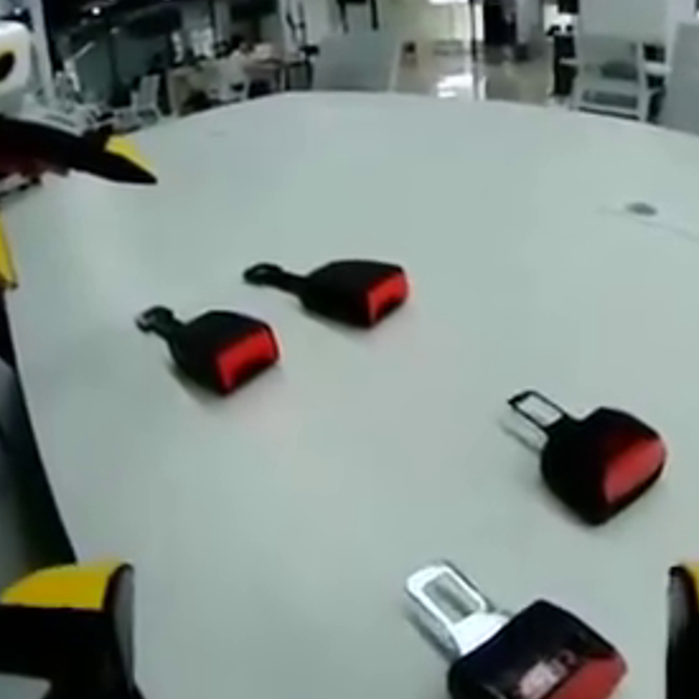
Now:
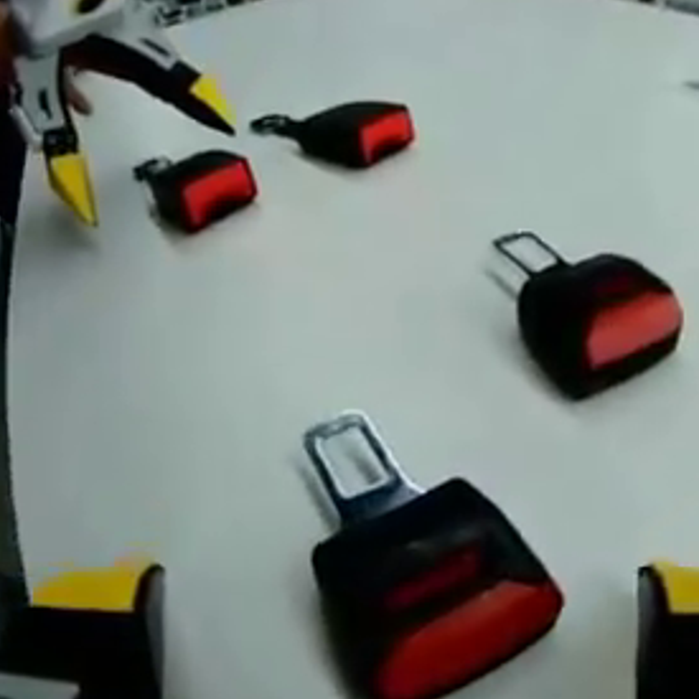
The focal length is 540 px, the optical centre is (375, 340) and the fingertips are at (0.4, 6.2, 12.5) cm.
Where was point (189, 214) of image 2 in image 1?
[221, 378]
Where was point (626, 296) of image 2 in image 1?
[627, 444]
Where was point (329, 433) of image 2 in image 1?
[426, 581]
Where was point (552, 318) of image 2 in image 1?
[569, 465]
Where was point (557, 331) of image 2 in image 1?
[576, 476]
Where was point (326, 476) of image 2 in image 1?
[434, 617]
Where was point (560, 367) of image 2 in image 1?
[581, 502]
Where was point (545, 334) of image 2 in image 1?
[564, 477]
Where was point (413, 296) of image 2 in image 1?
[447, 452]
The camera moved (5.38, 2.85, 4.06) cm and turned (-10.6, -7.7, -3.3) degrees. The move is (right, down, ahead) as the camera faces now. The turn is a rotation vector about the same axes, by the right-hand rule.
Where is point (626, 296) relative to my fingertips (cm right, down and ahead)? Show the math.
Same point in image 1: (627, 444)
Lens distortion: too large to triangulate
Estimated depth ≈ 16.5 cm
Right of the camera ≈ 8.3 cm
Down from the camera ≈ -1.5 cm
From the fingertips = (right, down, depth) − fingertips = (8.3, -1.5, 16.5) − (0.4, 6.2, 12.5) = (7.9, -7.7, 4.0) cm
Would the fingertips close on that exact spot? no
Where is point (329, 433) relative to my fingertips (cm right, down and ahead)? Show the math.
Same point in image 1: (426, 581)
Lens distortion: large, but it mostly cancels out here
With the camera's turn undone = (426, 581) rotated by (10.6, 7.7, 3.3) degrees = (484, 477)
Disparity in x = 484 − 329 = 155 px
Pixels from centre = 484 − 375 = 109 px
Depth = (focal length × move right − pixels from centre × move ahead) ÷ disparity = (540 × 5.38 − 109 × 4.06) ÷ 155 = (2905.2 − 442.54) ÷ 155 = 2462.66 ÷ 155 = 15.9 cm
Right of the camera = (x − centre x) × depth ÷ focal length = (329 − 375) × 15.9 ÷ 540 = -1.4 cm
Down from the camera = (y − centre y) × depth ÷ focal length = (433 − 340) × 15.9 ÷ 540 = 2.7 cm
From the fingertips = (right, down, depth) − fingertips = (-1.4, 2.7, 15.9) − (0.4, 6.2, 12.5) = (-1.8, -3.5, 3.4) cm
Would the fingertips close on that exact spot? no
